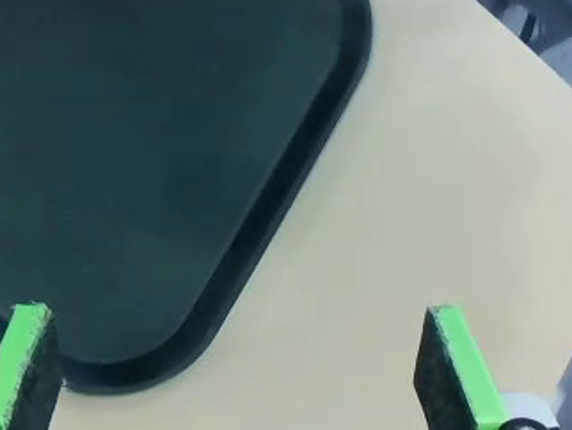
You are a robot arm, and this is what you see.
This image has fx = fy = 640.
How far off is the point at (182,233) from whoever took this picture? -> 12.2 inches
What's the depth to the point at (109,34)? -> 11.6 inches
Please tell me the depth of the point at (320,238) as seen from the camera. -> 13.3 inches
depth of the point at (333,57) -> 13.1 inches
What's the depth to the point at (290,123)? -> 12.8 inches
